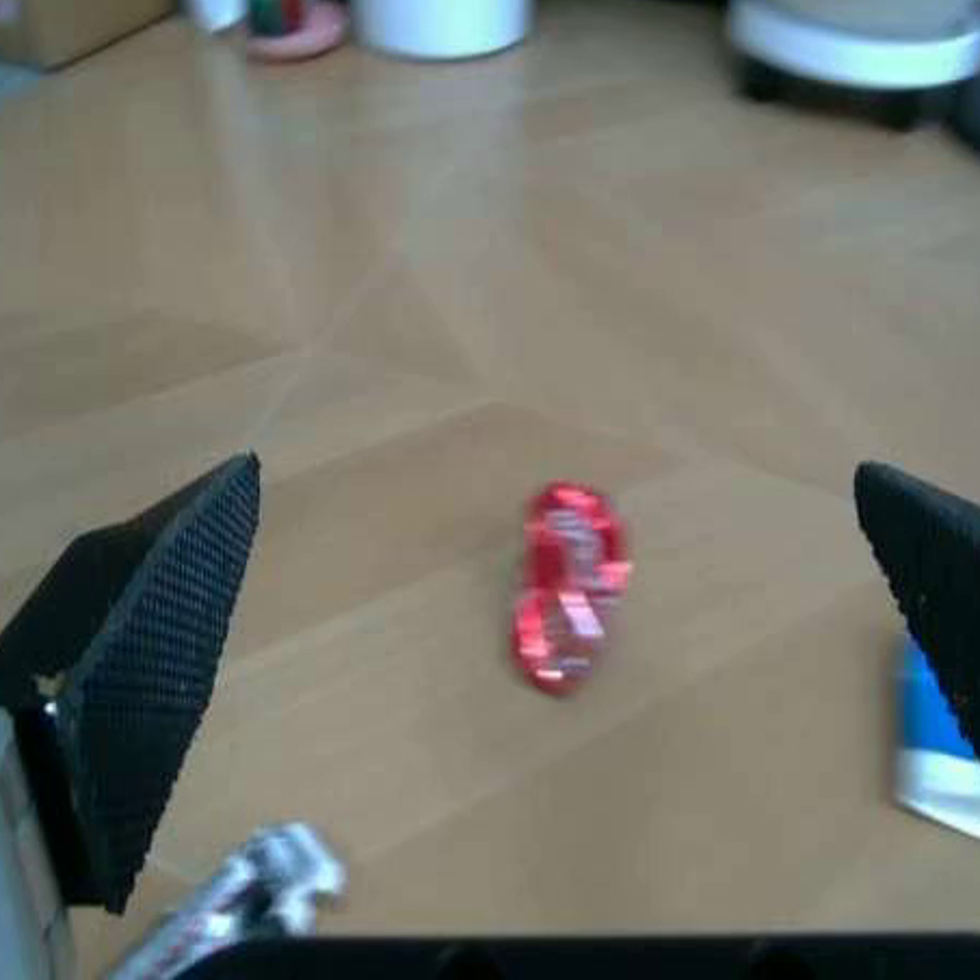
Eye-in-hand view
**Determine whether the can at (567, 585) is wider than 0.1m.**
No.

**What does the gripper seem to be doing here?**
It seems to be approaching a small item on the floor with its fingers open, perhaps to pick it up.

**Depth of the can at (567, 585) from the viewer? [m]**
0.472

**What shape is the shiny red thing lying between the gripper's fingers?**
It is roughly a figure eight, with two rounded lobes joined at a narrower middle.

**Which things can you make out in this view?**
Black gripper fingers, a shiny red object, a silvery crumpled item, a blue-and-white object, a wooden-looking floor, and blurry items in the background.

